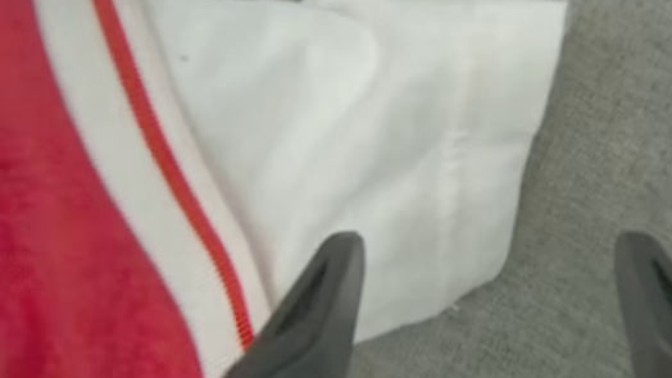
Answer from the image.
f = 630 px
distance camera to the hem at (509, 142) (m) = 0.123
camera depth of the white sleeve at (381, 104) (m) = 0.122
the spot at pixel (150, 286) range from camera (m) = 0.130
the spot at pixel (100, 135) distance to camera (m) = 0.125
